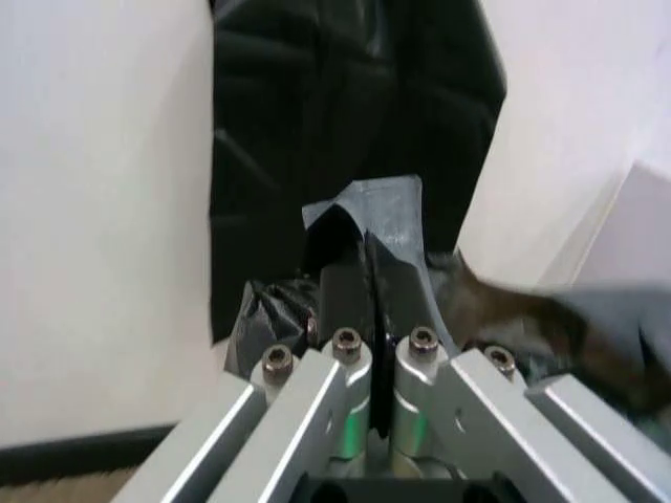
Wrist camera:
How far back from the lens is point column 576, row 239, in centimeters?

~59.4 centimeters.

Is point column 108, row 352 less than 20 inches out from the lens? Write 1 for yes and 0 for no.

1

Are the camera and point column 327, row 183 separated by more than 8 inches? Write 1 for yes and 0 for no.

1

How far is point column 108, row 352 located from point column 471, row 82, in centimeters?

~46.2 centimeters.

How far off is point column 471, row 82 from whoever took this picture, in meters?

~0.354 meters.

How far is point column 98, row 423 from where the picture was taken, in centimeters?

~42.3 centimeters.

